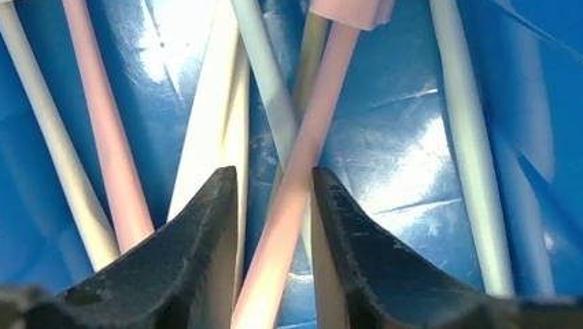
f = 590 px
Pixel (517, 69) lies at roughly 12.2 centimeters from the camera.
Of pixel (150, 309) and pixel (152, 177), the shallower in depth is pixel (150, 309).
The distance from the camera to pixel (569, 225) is 11.4 centimeters.
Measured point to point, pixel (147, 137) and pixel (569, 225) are 11.7 centimeters apart.
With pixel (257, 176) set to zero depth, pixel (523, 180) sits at -3.1 centimeters.
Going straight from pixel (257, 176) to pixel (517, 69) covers 8.1 centimeters.
